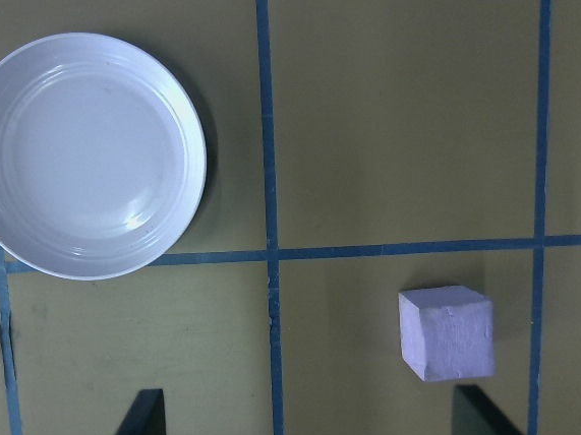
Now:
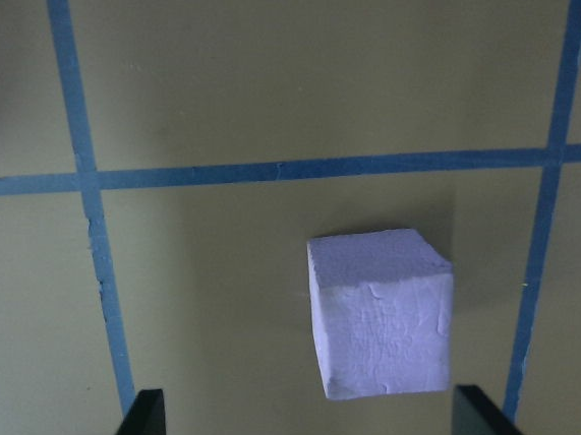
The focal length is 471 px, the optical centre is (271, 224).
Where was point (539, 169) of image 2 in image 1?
[531, 250]
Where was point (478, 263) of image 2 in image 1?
[502, 308]
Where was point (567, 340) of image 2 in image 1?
[564, 362]
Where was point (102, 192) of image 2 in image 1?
[279, 261]
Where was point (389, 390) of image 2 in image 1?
[460, 375]
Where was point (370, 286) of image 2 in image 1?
[447, 308]
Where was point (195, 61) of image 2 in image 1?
[339, 189]
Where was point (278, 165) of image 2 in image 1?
[382, 246]
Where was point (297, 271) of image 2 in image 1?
[391, 313]
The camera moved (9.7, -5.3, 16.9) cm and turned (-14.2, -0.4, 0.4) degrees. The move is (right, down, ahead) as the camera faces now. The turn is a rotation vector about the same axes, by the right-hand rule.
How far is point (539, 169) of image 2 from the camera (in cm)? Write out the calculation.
In image 1: (531, 250)
Lens distortion: small
Corrected for the turn = (531, 250) rotated by (14.2, 0.4, -0.4) degrees = (540, 130)
Shift in y = 130 - 169 = -39 px
Pixels from centre = 130 - 224 = -94 px
Depth = (focal length * move down - pixels from centre * move ahead) / shift = (471 * (-5.3) - (-94) * 16.9) / (-39) = (-2496.3 - (-1588.6)) / (-39) = -907.7 / (-39) = 23.3 cm
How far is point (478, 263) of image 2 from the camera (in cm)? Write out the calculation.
In image 1: (502, 308)
Lens distortion: small
Corrected for the turn = (502, 308) rotated by (14.2, 0.4, -0.4) degrees = (503, 189)
Shift in y = 189 - 263 = -74 px
Pixels from centre = 189 - 224 = -35 px
Depth = (focal length * move down - pixels from centre * move ahead) / shift = (471 * (-5.3) - (-35) * 16.9) / (-74) = (-2496.3 - (-591.5)) / (-74) = -1904.8 / (-74) = 25.7 cm
